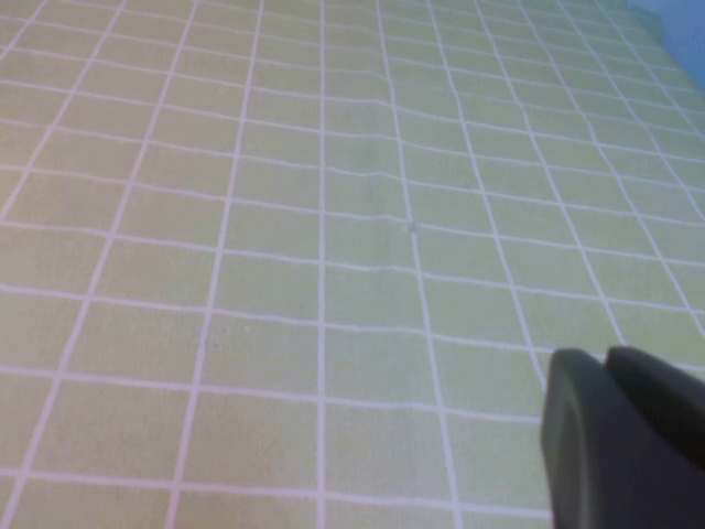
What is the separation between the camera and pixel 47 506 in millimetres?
239

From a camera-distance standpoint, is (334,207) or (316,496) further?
(334,207)

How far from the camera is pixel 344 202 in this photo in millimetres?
401

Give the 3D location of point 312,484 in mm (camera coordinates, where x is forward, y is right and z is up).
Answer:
(268, -15, -82)

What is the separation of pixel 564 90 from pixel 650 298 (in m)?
0.227

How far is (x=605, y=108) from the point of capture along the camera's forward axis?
553 millimetres

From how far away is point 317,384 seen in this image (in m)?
0.310

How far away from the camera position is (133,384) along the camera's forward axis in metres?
0.288

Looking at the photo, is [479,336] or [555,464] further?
[479,336]

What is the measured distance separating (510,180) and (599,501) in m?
0.404

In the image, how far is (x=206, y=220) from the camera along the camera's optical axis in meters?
0.363

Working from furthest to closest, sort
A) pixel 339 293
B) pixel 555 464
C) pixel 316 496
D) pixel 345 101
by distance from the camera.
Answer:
pixel 345 101 > pixel 339 293 > pixel 316 496 > pixel 555 464

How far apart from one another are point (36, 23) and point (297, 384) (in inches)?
12.83

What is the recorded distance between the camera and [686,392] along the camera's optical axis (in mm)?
97

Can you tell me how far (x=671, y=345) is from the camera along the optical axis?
37.5cm

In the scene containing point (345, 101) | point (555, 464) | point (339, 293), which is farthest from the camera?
point (345, 101)

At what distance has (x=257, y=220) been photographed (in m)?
0.373

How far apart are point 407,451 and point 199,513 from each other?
0.299 feet

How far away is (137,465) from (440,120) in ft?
1.096

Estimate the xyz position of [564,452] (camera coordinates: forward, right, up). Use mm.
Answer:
(109, 35, -28)

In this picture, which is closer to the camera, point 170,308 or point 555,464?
point 555,464

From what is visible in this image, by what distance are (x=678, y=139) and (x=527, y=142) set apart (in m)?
0.144

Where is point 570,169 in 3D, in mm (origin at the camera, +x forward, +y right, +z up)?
(480, 157, 78)
